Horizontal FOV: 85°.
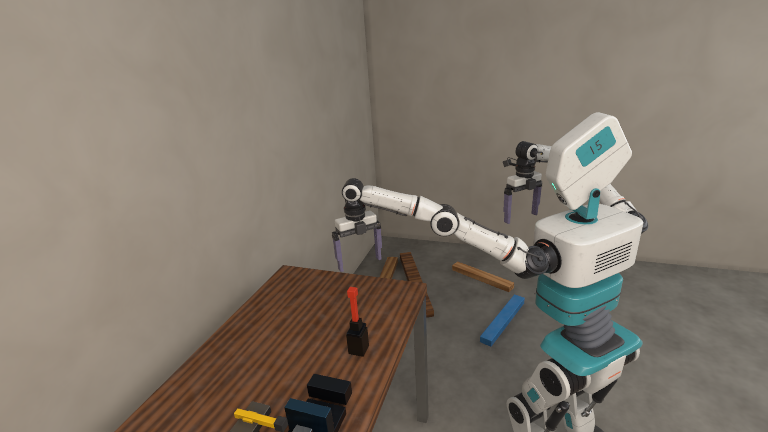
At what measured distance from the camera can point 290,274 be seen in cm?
205.0

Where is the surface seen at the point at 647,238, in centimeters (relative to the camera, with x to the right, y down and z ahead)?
(211.7, 18.1, 336.7)

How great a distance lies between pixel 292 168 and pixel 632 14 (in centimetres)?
246.6

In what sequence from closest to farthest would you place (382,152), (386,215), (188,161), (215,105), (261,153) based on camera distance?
1. (188,161)
2. (215,105)
3. (261,153)
4. (382,152)
5. (386,215)

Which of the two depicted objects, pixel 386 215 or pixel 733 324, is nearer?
pixel 733 324

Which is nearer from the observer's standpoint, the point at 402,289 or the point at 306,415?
the point at 306,415

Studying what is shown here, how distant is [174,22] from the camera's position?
159.6 cm

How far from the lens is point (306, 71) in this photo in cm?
255.8

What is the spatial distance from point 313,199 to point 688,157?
8.885 feet

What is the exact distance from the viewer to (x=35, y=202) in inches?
46.75

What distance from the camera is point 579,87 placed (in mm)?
3075

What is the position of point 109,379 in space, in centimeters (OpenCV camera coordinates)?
(-95.1, 56.6, 145.1)

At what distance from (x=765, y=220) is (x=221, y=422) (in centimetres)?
377.3

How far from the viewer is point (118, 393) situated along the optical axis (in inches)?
58.63

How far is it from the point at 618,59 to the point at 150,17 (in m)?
2.882

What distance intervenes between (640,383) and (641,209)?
1495mm

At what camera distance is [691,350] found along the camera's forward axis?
8.306ft

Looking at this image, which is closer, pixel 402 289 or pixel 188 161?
pixel 188 161

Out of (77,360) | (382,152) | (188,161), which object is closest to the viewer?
(77,360)

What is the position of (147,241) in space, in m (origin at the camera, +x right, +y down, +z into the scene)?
(-0.878, 0.095, 1.556)

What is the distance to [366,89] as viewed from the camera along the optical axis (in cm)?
351.5

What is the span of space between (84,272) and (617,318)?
2.988m

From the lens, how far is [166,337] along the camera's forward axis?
167.7 cm
